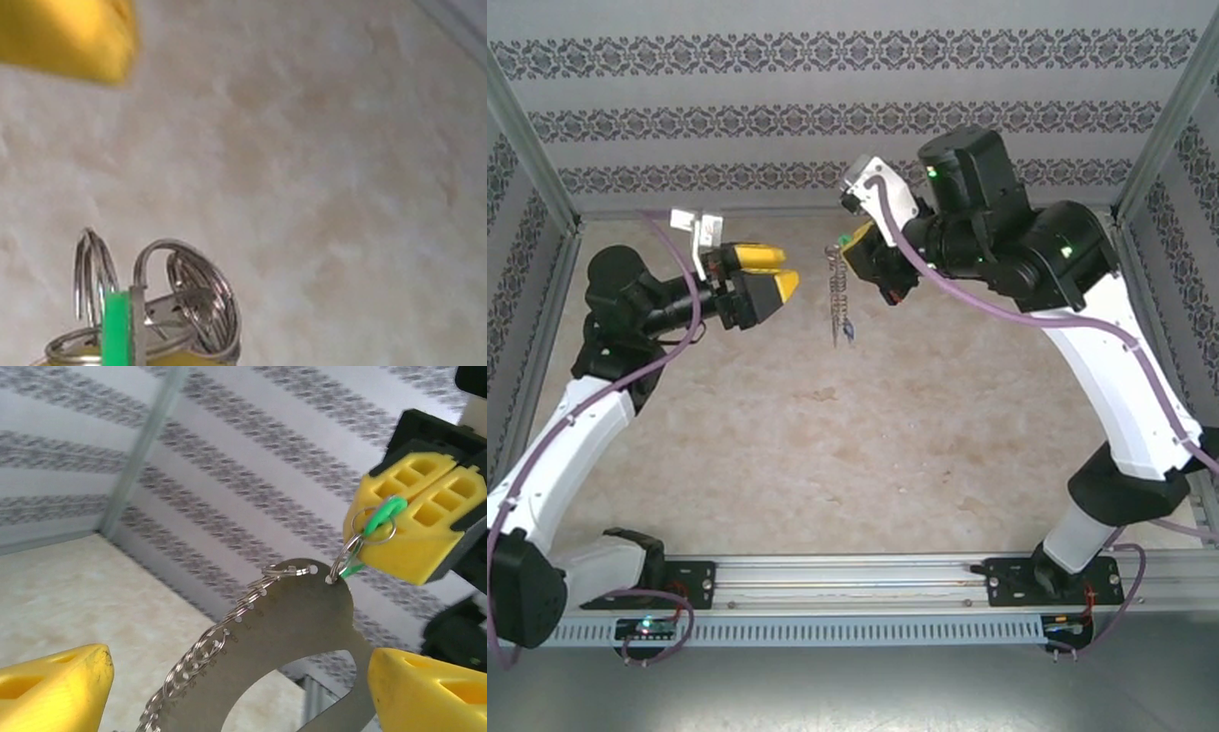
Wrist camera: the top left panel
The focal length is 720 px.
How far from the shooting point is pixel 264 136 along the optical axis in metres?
0.615

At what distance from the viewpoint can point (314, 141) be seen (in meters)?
0.621

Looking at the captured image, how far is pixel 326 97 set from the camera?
0.643 m

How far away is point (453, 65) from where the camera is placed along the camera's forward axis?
0.683 metres

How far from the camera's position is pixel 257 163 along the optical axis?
60.2 centimetres

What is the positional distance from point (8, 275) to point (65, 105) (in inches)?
6.02

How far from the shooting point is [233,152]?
0.602m

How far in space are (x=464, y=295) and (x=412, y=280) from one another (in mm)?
39

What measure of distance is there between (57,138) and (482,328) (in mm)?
355

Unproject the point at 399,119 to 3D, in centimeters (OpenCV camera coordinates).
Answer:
(13.2, -5.6, 64.6)

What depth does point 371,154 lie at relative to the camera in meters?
0.625

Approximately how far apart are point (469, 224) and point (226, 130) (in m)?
0.207

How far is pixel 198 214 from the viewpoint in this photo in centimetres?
57.3

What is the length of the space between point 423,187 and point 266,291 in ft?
0.537

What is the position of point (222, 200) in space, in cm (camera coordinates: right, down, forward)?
(-1.8, 1.3, 58.2)

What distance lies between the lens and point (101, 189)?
56.6cm

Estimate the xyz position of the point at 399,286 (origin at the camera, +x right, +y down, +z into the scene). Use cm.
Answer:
(11.5, 7.7, 57.9)

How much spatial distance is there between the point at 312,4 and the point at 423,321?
0.300 m
